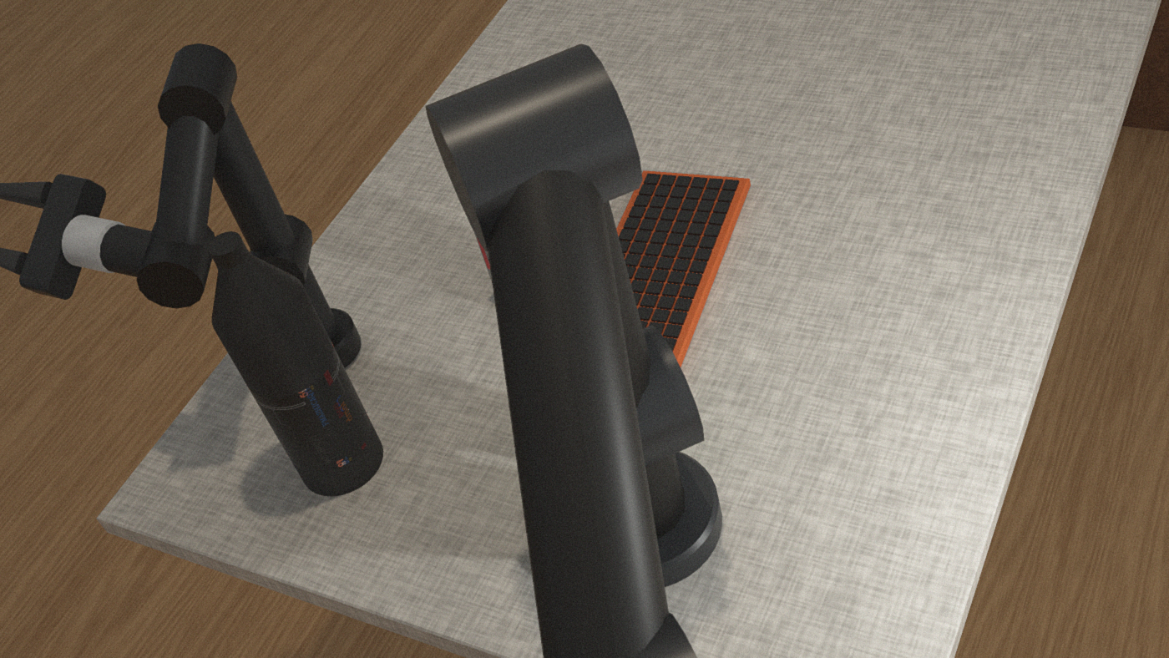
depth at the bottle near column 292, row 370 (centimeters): 121
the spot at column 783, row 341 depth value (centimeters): 136
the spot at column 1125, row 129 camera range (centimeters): 268
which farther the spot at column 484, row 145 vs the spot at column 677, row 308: spot at column 677, row 308
